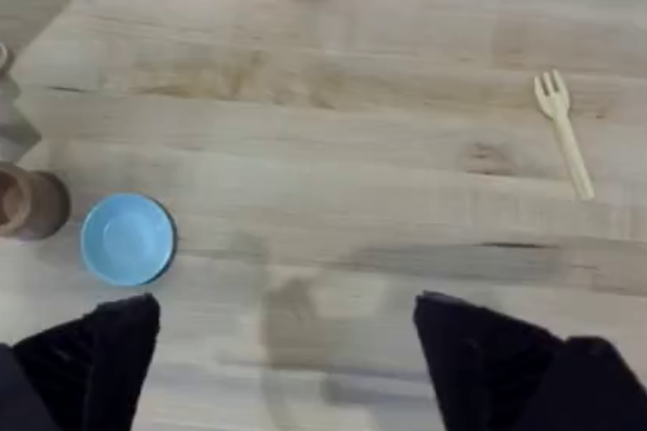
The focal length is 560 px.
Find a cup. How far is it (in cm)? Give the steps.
Pixel: (13, 200)
Endpoints: (7, 237), (21, 166)
Size in the image = √((21 − 7)² + (237 − 166)²) = 72 px
Physical size ≈ 5.6 cm
Depth = focal length × physical size / size in the image = 560 × 5.6 / 72 = 43.6 cm
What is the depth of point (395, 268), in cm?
47.8
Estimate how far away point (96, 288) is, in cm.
48.6
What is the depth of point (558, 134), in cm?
47.5
